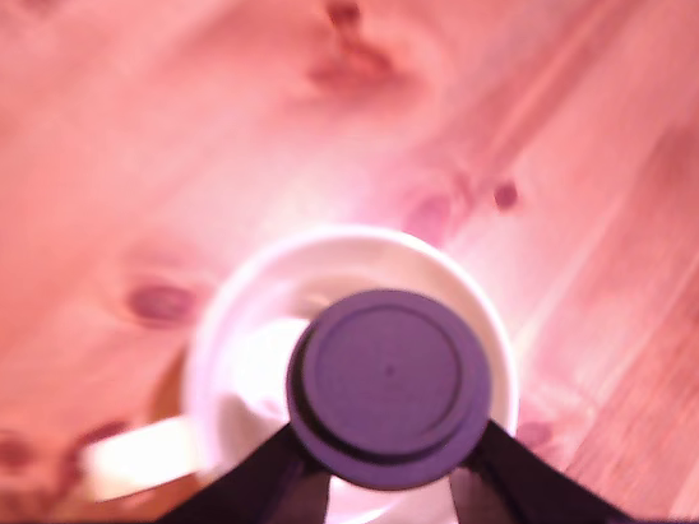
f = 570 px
> Is the point at (x=427, y=94) farther from the camera than the point at (x=19, y=265), or is it the other way around?
A) the point at (x=19, y=265) B) the point at (x=427, y=94)
B)
> Estimate how far from the lens the point at (x=518, y=167) is.
A) 0.26 meters B) 0.13 meters
A)
> The point at (x=101, y=375) and the point at (x=611, y=0): how much farther off is the second one?
A) 0.05 meters B) 0.09 meters
B)
> How far is the point at (x=518, y=167) away from the point at (x=19, y=265)?
A) 0.35 meters B) 0.20 meters
B)
> How far off is the point at (x=427, y=94) from the point at (x=133, y=131)?
A) 0.12 meters B) 0.07 meters
A)
> Guess how far the point at (x=133, y=131) is from the lens.
A) 1.00 meters B) 0.48 meters C) 0.23 meters
C)
